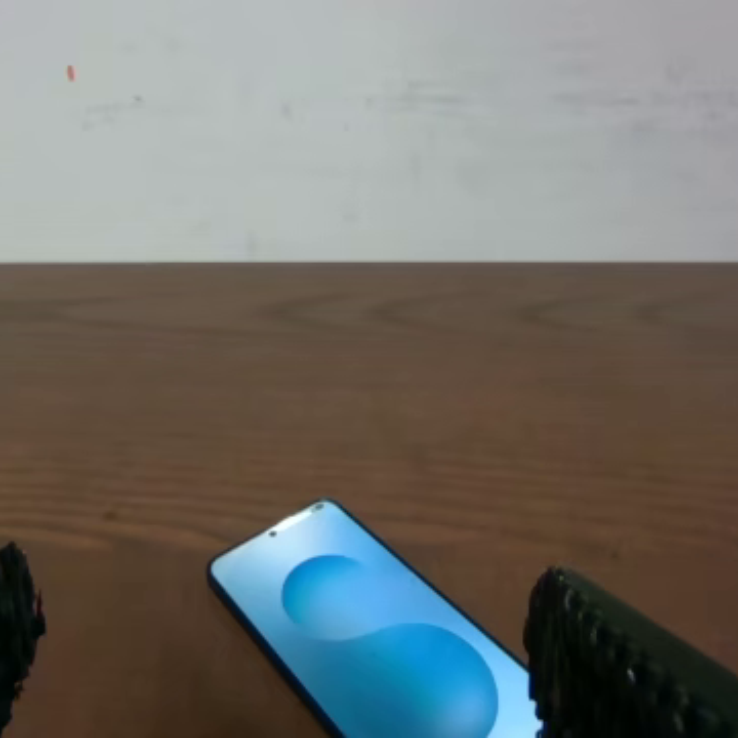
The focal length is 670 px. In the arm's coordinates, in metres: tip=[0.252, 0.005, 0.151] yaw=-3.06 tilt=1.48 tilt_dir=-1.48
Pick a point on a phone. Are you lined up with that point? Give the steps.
Phone: pixel (396, 669)
Where the gripper would land if lowered vertically: below the picture
Gap right in the picture: about 0.042 m
Gap up in the picture: about 0.096 m
Picture right, in the arm's axes = (cos(yaw), sin(yaw)) = (cos(-3.06), sin(-3.06)) = (-0.997, -0.082)
Picture up, in the arm's axes = (-sin(yaw), cos(yaw)) = (0.082, -0.997)
Move = gap right * picture right + gap up * picture up = 0.042 * (-0.997, -0.082) + 0.096 * (0.082, -0.997) = (-0.034, -0.099) m
Target = tip + move = (0.252, 0.005) + (-0.034, -0.099) = (0.218, -0.094) m
Distance to move = sqrt((-0.034)^2 + (-0.099)^2) = 0.105 m
Lined up (within 0.02 m)? 0.105 >= 0.02, so no
